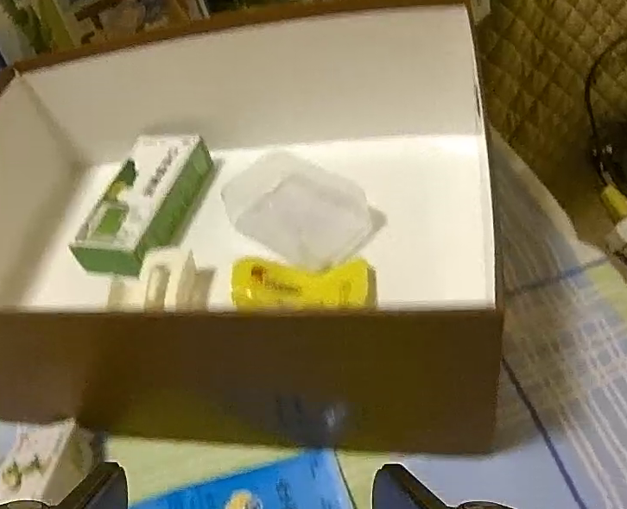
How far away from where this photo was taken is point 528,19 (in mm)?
672

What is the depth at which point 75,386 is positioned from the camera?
303 mm

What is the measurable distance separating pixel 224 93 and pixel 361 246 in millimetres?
154

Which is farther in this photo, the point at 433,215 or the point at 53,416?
the point at 433,215

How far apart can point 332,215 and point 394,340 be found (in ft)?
0.663

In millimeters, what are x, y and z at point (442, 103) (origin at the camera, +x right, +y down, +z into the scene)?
(89, -104, 433)

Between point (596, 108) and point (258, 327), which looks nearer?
point (258, 327)

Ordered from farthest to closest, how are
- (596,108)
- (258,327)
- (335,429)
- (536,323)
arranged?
(596,108), (536,323), (335,429), (258,327)

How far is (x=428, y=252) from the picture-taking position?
390 mm

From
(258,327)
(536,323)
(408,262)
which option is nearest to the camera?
(258,327)

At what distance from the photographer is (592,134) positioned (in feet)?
2.592

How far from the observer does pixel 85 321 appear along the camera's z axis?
0.825 ft

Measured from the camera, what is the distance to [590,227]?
774mm

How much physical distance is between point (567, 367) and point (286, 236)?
19.4cm

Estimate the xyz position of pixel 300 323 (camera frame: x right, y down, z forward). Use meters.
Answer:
(-0.005, 0.024, 0.230)

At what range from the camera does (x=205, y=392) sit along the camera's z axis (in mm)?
283

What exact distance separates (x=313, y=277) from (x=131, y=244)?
0.118m

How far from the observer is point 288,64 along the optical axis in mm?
428

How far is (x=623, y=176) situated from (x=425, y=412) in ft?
2.124

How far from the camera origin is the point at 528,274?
1.202 feet

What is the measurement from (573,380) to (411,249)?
12.9 centimetres

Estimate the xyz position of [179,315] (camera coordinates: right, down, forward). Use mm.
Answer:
(-50, 22, 238)

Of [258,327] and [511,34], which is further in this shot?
[511,34]
